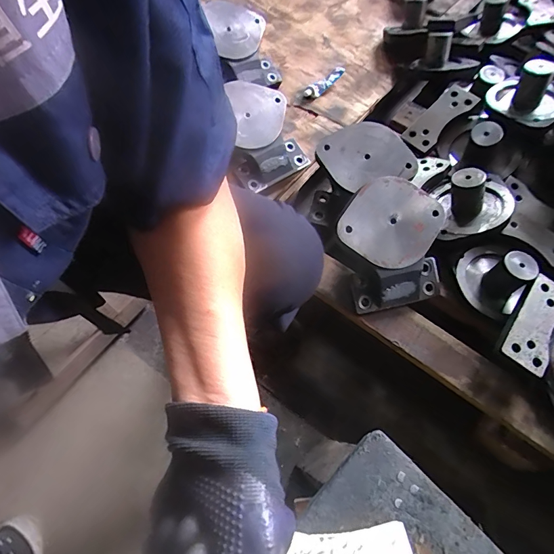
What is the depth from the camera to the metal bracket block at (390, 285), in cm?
55.3
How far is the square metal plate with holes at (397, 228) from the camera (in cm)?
51.4
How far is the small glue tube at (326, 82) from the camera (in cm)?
74.3
